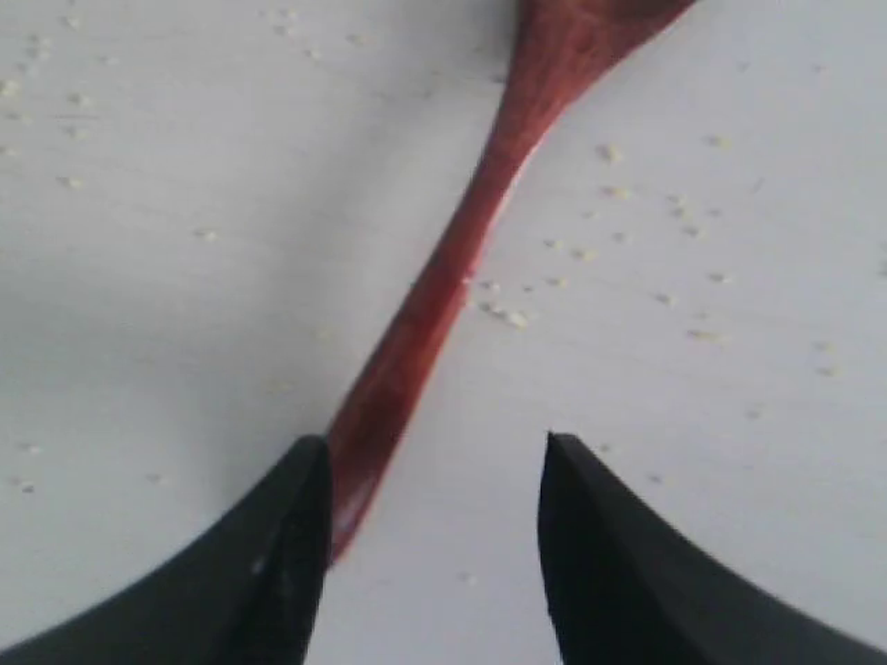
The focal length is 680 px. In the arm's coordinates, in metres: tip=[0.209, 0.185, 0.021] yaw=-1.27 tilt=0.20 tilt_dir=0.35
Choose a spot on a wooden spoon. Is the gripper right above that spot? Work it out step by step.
Wooden spoon: at (571, 40)
Where the gripper would land: (436, 427)
Offset right in the picture ≈ 0.025 m
Offset up in the picture ≈ 0.082 m
Picture right, in the arm's axes = (cos(yaw), sin(yaw)) = (cos(-1.27), sin(-1.27)) = (0.296, -0.955)
Picture up, in the arm's axes = (-sin(yaw), cos(yaw)) = (0.955, 0.296)
Move = offset right × picture right + offset up × picture up = 0.025 × (0.296, -0.955) + 0.082 × (0.955, 0.296) = (0.086, 0.000) m
Goal = tip + move = (0.209, 0.185) + (0.086, 0.000) = (0.295, 0.185) m
Length of the move = √(0.086² + 0.000²) = 0.086 m
Lined up (within 0.02 m)? 0.086 ≥ 0.02, so no
